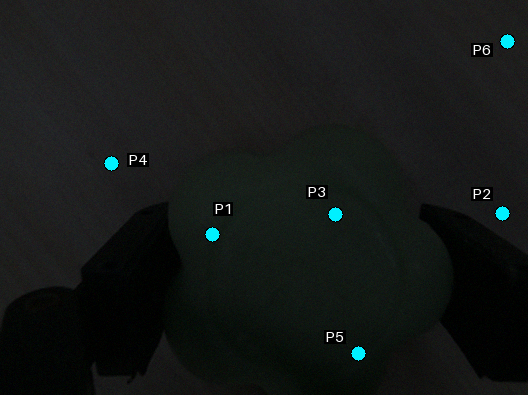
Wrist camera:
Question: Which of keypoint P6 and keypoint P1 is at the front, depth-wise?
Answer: Weighing keypoint P6 against keypoint P1 for camera distance, the nearer is keypoint P1.

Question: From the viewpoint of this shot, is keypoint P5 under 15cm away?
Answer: Yep

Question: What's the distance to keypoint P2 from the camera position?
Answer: The camera is separated from keypoint P2 by 10.9cm.

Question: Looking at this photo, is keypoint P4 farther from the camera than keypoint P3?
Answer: Yep

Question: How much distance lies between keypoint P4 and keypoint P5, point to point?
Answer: Measured in 3D, the distance from keypoint P4 to keypoint P5 is 8.4cm.

